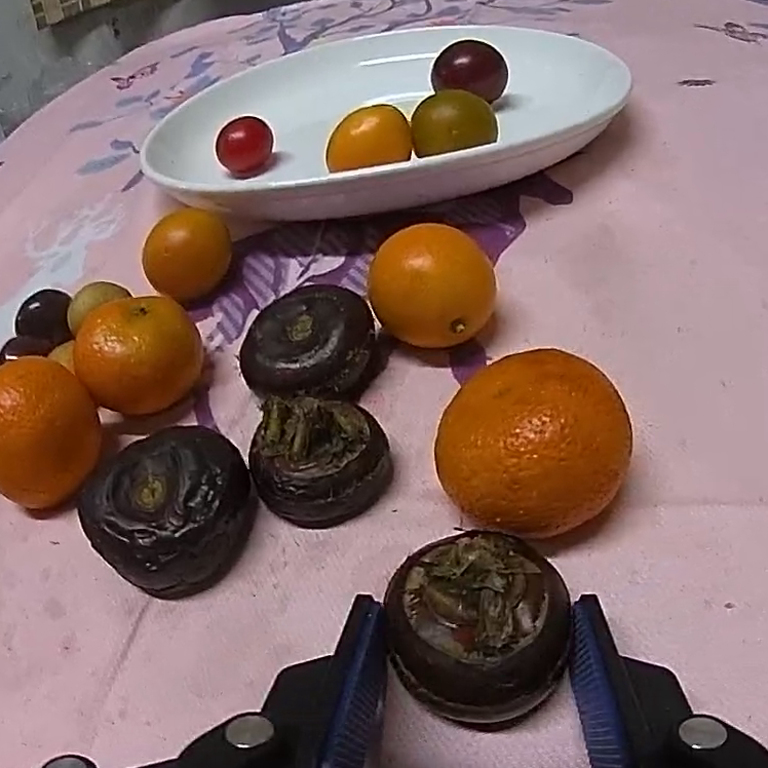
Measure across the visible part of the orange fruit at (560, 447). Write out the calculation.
True size ≈ 4.2 cm
Edges: (441, 419), (629, 464)
Size in the image = sqrt((629 - 441)^2 + (464 - 419)^2) = 193 px
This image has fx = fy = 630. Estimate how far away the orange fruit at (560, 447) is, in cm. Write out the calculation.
Depth = focal length * true size / size in the image = 630 * 4.2 / 193 = 13.7 cm
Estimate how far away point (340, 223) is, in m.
0.246
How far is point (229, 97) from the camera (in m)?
0.332
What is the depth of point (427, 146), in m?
0.237
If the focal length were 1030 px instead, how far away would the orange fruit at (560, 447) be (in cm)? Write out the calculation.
Depth = focal length * true size / size in the image = 1030 * 4.2 / 193 = 22.4 cm
